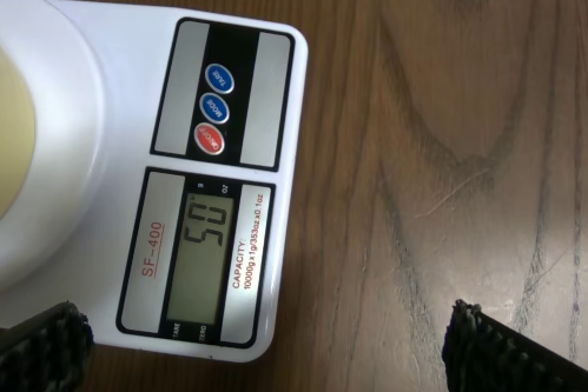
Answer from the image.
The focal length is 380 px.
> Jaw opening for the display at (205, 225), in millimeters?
20mm
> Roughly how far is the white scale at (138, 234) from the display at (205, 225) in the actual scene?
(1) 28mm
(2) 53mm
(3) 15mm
1
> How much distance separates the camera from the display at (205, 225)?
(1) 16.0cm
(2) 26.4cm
1
